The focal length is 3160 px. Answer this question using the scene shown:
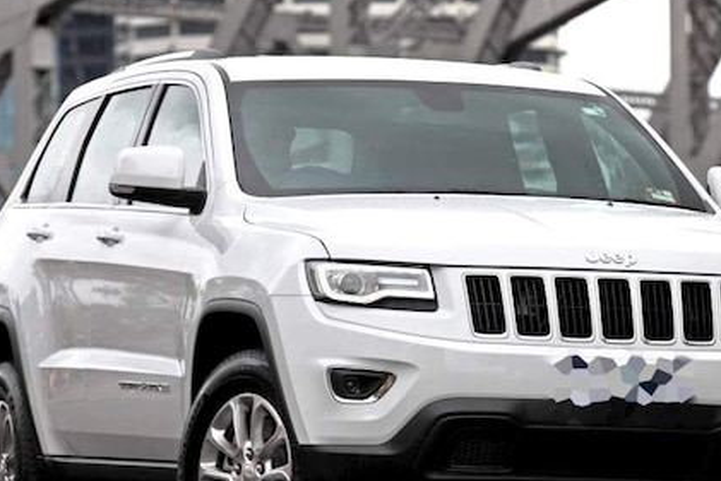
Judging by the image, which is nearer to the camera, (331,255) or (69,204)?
(331,255)

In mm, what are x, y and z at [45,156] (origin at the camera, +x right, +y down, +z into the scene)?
(-1347, -359, 13548)

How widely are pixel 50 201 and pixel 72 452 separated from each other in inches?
51.1

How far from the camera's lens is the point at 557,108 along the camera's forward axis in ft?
40.6

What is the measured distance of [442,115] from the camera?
474 inches

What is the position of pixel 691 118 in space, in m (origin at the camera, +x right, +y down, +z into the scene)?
(4.65, -1.71, 44.49)

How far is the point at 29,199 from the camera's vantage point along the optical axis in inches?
532

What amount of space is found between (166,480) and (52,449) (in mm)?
857

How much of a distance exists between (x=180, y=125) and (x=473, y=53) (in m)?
37.4

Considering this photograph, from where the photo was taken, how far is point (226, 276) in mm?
11124

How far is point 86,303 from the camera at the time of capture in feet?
40.4

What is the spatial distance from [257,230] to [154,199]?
2.03ft

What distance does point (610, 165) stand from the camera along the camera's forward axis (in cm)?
1222

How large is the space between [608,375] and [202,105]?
7.63 ft

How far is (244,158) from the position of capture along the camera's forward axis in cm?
1169

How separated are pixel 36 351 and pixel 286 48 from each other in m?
54.5

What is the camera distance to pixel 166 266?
11706mm

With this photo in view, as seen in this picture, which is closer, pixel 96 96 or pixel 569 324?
pixel 569 324

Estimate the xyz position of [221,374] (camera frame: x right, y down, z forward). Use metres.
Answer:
(-0.49, 0.47, 11.09)

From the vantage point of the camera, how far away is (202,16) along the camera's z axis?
73.9m

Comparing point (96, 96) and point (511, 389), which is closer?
point (511, 389)
